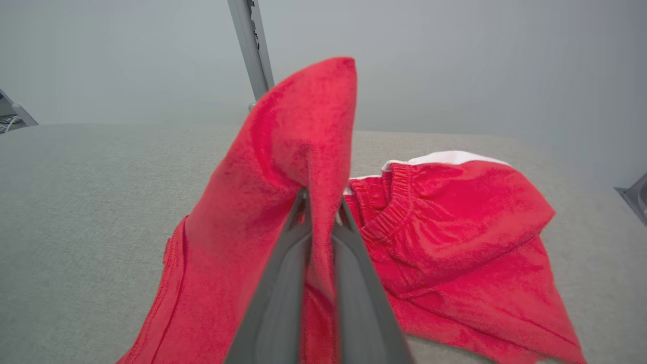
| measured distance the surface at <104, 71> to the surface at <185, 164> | 0.679 meters |
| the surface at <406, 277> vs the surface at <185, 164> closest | the surface at <406, 277> |
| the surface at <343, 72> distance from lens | 0.100 meters |
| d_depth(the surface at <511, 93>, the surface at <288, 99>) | 0.442 meters |
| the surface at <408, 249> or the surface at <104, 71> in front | the surface at <408, 249> |
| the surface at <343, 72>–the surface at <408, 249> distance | 0.119 meters |
